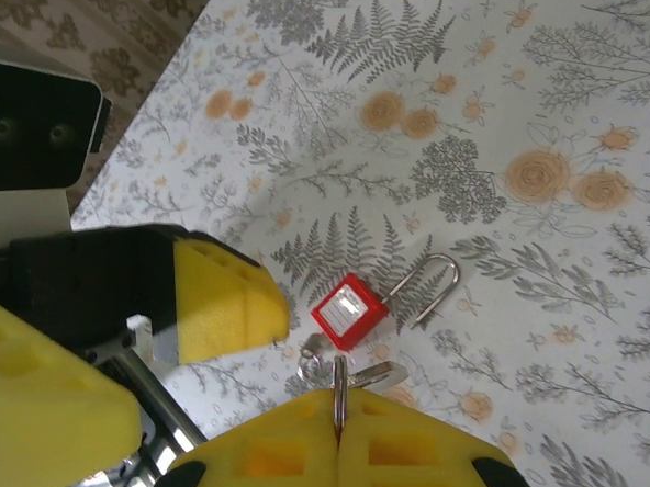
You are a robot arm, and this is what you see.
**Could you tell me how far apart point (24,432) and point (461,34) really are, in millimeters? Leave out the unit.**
399

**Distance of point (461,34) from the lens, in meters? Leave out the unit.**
0.368

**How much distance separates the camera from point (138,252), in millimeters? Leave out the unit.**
194

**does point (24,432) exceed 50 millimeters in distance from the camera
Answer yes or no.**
Yes

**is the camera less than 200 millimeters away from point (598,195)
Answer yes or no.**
No

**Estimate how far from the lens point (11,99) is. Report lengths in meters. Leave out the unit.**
0.131

